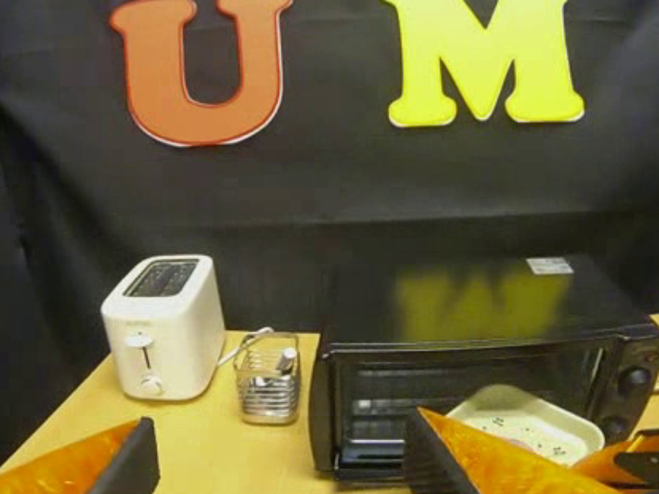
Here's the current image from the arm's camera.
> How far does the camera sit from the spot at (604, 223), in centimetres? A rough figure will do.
Close to 84 cm.
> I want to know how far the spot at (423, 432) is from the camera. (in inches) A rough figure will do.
Somewhere near 5 in.
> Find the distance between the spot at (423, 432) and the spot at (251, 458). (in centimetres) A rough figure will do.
Just about 47 cm.
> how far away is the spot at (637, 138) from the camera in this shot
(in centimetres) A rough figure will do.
Close to 79 cm.
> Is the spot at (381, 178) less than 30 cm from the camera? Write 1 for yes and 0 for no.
0
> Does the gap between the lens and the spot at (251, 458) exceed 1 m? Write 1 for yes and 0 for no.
0
